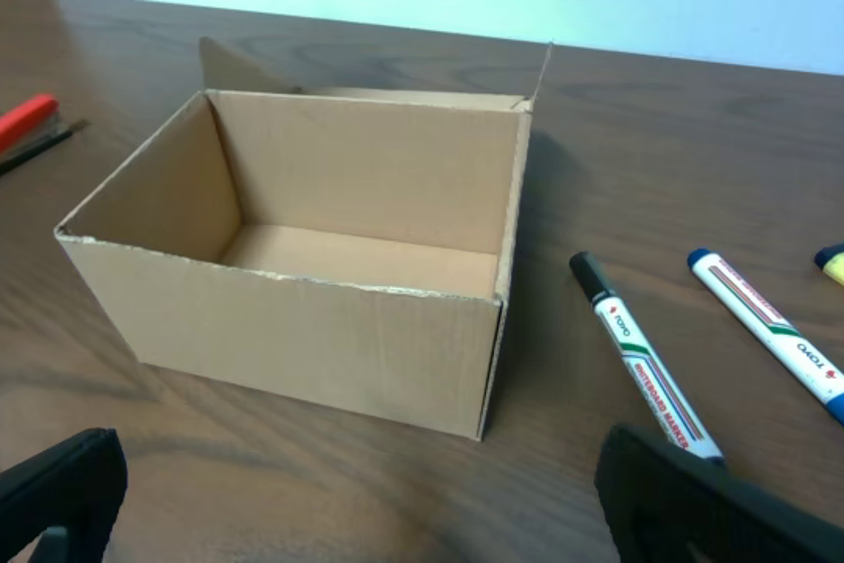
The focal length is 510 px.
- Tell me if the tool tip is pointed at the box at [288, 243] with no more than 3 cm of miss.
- no
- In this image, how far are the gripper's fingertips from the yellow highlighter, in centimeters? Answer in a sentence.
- The distance from the fingertips to the yellow highlighter is 33.2 cm.
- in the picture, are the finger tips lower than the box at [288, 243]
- Yes.
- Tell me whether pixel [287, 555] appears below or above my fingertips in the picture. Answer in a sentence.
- Pixel [287, 555] appears below the fingertips in the picture.
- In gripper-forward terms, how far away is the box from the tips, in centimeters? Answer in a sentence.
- To be level with the box, the gripper must still advance 24.9 cm.
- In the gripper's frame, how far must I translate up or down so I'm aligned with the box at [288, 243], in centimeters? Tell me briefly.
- Move the gripper 4.9 cm down.
